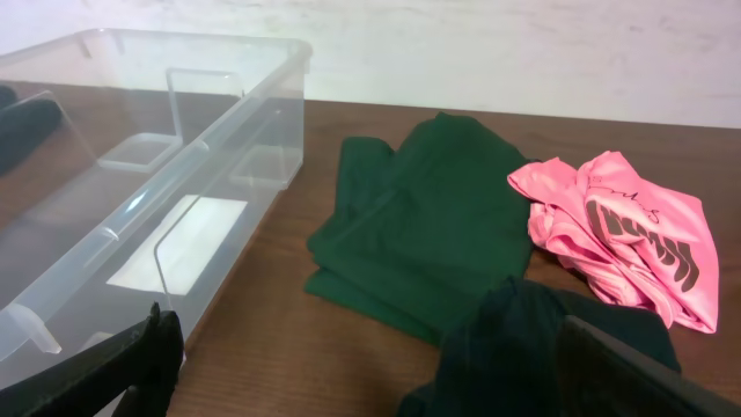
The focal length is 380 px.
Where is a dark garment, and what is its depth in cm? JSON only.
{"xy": [420, 243], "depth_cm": 31.5}
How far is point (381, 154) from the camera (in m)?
0.425
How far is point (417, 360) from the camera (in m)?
0.262
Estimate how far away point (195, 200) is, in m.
0.235
